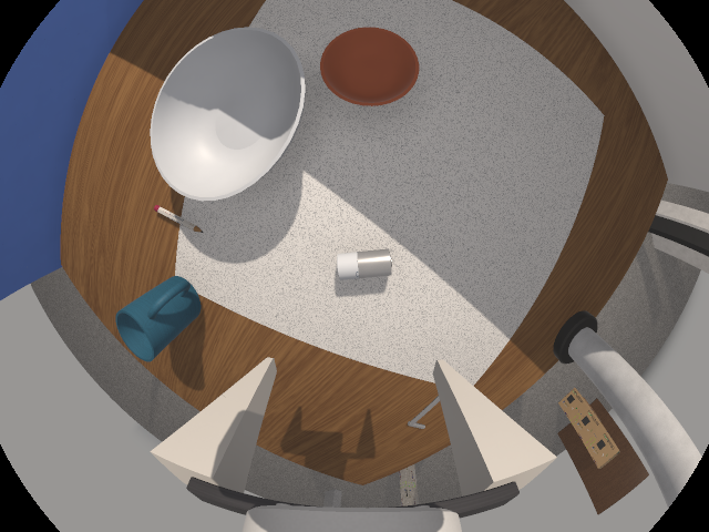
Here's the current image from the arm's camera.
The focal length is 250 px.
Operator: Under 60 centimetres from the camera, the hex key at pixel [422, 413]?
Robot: yes
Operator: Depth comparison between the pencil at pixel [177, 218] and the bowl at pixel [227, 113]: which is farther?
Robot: the pencil
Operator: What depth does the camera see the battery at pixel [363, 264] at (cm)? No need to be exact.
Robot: approximately 23 centimetres
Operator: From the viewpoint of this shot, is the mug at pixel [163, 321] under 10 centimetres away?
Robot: no
